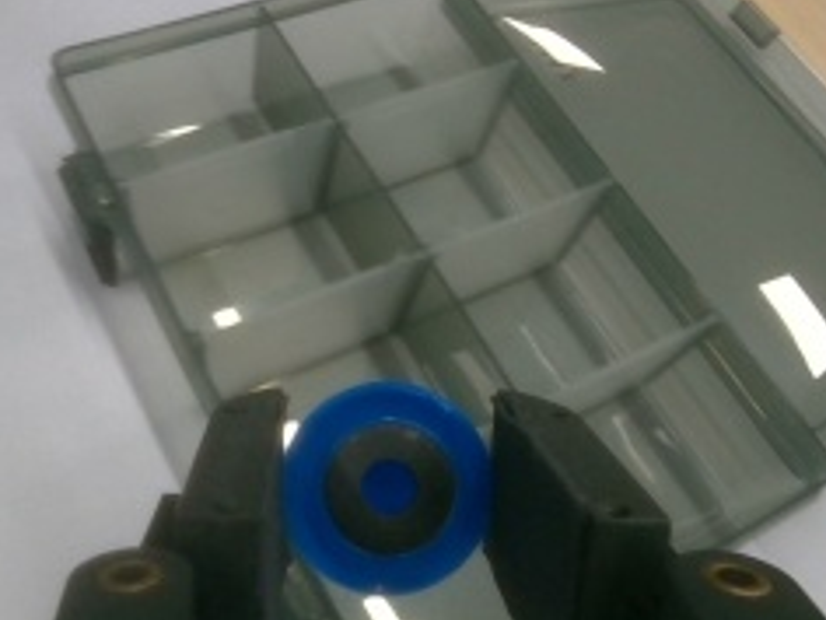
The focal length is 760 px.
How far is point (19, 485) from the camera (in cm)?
19.7
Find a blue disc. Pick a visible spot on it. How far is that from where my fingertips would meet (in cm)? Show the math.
Where the fingertips would meet: at (376, 457), depth ≈ 11.2 cm
Blue disc: at (383, 488), depth ≈ 9.4 cm
Ahead = object depth − fingertip depth = 9.4 − 11.2 = -1.8 cm
Right of the fingertips ≈ -0.1 cm
Down from the fingertips ≈ 0.2 cm
Distance = √(ahead² + right² + down²) = √((-1.8)² + (-0.1)² + 0.2²) = 1.8 cm
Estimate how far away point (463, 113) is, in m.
0.234
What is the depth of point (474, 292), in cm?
23.3
